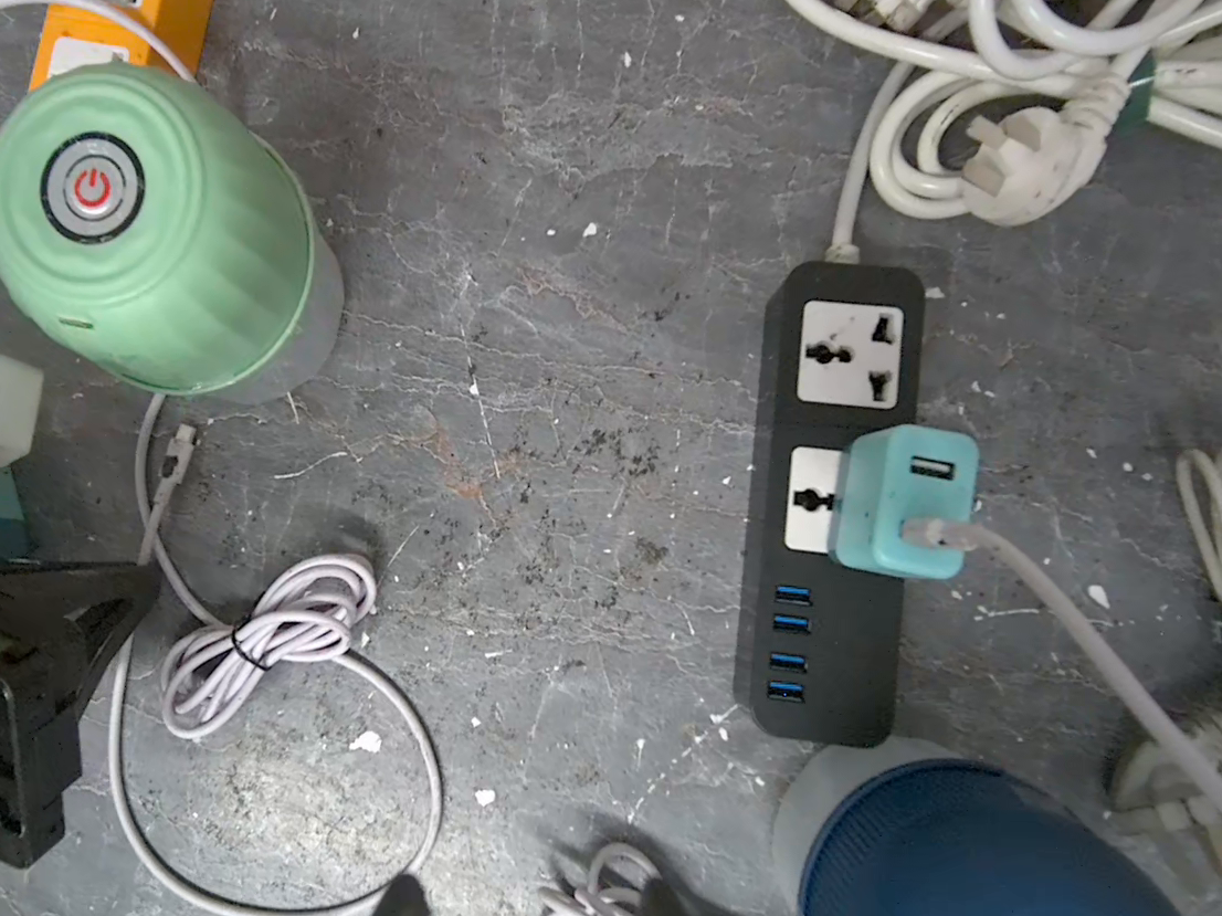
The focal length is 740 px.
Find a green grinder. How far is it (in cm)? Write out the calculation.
Location: (160, 252)
Edge pixels: (70, 349), (256, 137)
Size in pixels = √((256 - 70)² + (349 - 137)²) = 282 px
Actual size ≈ 7.8 cm
Depth = focal length × actual size / size in pixels = 740 × 7.8 / 282 = 20.5 cm
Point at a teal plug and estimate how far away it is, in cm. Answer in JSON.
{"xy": [912, 469], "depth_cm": 21.8}
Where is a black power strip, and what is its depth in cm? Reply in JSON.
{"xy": [815, 671], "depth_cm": 25.8}
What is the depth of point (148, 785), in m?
0.308
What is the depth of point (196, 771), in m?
0.306
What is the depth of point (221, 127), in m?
0.212
